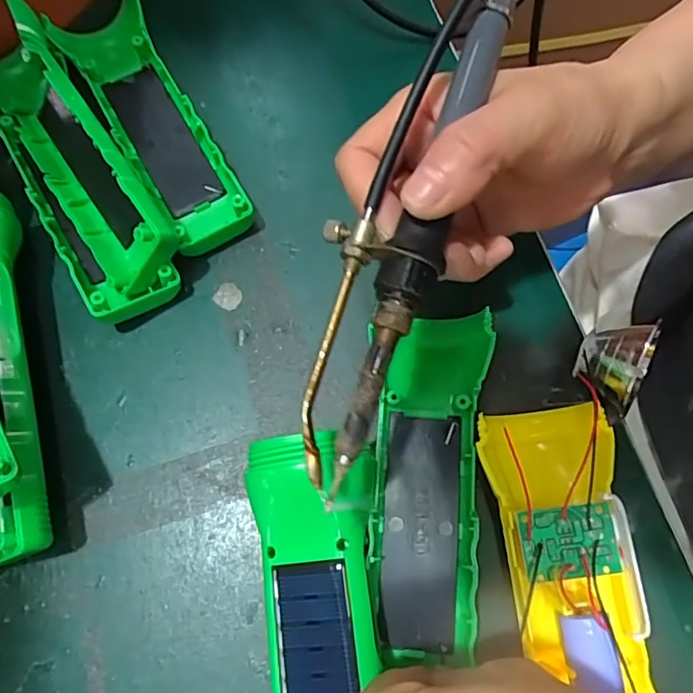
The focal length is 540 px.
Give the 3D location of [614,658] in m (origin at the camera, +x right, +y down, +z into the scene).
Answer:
(0.092, 0.108, 0.183)

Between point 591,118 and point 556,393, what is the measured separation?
0.120 metres

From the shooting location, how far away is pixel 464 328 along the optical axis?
0.246m

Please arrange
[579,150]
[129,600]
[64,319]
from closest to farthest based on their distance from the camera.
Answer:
[579,150]
[129,600]
[64,319]

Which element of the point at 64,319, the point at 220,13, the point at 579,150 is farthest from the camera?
the point at 220,13

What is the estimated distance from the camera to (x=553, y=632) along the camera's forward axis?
0.208 metres

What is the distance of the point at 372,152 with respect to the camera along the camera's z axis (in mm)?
196

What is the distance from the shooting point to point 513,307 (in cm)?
26.2

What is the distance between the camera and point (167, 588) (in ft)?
0.746

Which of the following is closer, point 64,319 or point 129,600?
point 129,600

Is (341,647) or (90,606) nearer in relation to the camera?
(341,647)

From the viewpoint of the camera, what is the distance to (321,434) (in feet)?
0.667

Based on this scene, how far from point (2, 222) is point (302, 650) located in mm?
227

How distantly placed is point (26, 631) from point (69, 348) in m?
0.124

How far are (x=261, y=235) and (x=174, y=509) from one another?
139 millimetres

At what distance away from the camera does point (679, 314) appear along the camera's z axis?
0.292 metres

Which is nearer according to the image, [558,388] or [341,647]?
[341,647]

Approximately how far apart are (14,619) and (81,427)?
82 millimetres

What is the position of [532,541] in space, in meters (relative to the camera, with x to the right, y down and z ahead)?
(0.070, 0.074, 0.202)

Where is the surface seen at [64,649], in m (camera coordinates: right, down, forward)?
(-0.116, 0.125, 0.223)

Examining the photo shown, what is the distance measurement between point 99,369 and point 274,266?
0.098 metres

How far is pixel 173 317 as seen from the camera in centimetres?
26.6

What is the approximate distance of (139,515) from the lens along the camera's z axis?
0.239 meters
